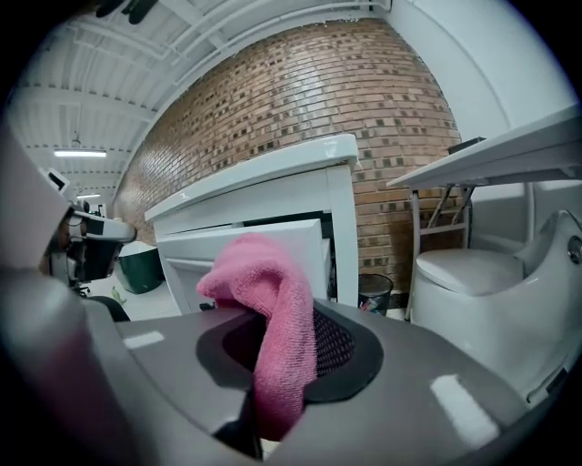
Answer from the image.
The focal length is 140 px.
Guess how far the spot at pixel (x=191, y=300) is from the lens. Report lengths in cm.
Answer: The spot at pixel (x=191, y=300) sits about 18.9 centimeters away.
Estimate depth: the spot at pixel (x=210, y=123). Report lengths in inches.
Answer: The camera is 36.2 inches from the spot at pixel (x=210, y=123).
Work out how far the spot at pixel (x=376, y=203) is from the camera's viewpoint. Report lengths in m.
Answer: Around 0.670 meters.
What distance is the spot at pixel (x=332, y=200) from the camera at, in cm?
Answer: It's about 28.8 centimeters away.
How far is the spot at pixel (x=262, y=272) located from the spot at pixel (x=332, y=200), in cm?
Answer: ~24.6 centimeters
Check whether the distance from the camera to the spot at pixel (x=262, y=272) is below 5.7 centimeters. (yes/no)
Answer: no
